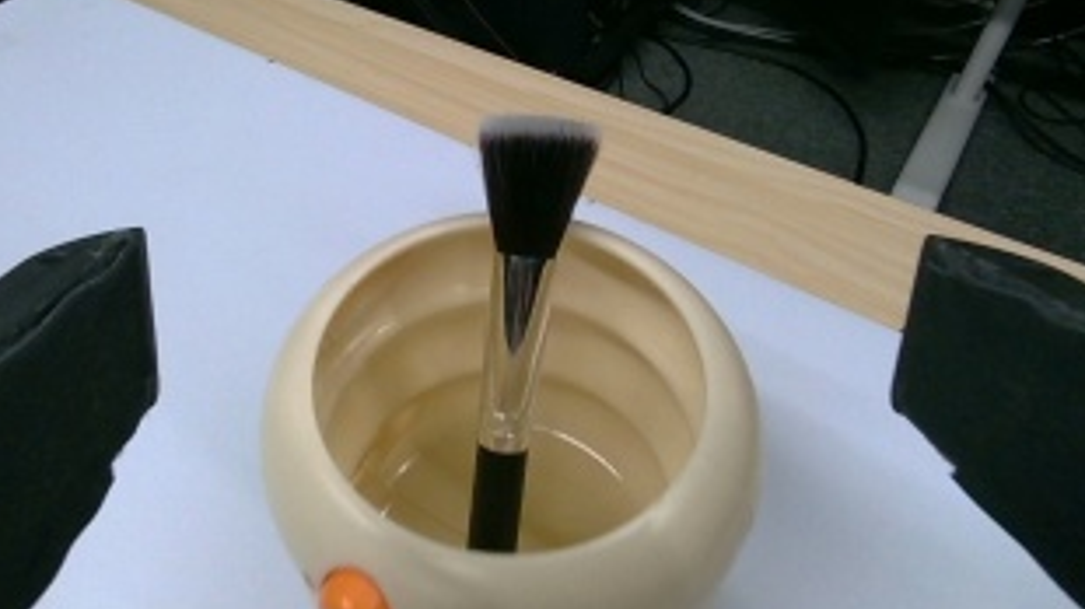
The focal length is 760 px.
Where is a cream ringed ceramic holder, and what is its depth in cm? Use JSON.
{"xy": [603, 551], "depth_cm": 12.6}
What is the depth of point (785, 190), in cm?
34.9
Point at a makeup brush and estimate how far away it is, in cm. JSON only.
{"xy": [537, 152], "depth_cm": 15.9}
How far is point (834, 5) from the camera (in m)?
1.319
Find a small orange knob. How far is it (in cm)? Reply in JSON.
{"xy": [348, 579], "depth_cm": 12.7}
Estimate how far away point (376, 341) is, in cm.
19.4
